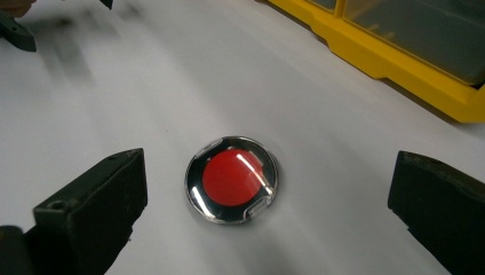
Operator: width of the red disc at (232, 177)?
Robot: roughly 4.0 centimetres
